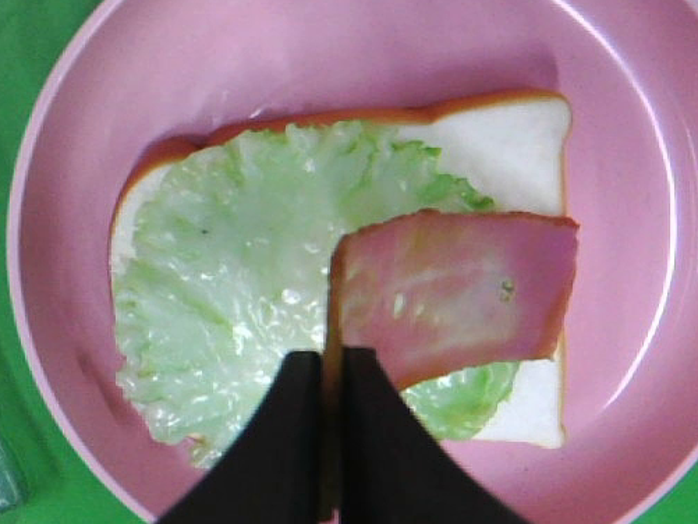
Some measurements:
What depth would a depth sensor at the camera report for pixel <43, 105> (centimeters)? Use a full sentence. Answer: Pixel <43, 105> has a depth from the camera of 17 cm.
Depth of pixel <212, 148> from the viewer (centimeters)? Use a full sentence. Answer: The distance between the camera and pixel <212, 148> comes out to 18 cm.
What depth does the camera see pixel <39, 435> at (centimeters)? Use a full sentence. Answer: From the viewpoint of this photo, pixel <39, 435> is 23 cm away.
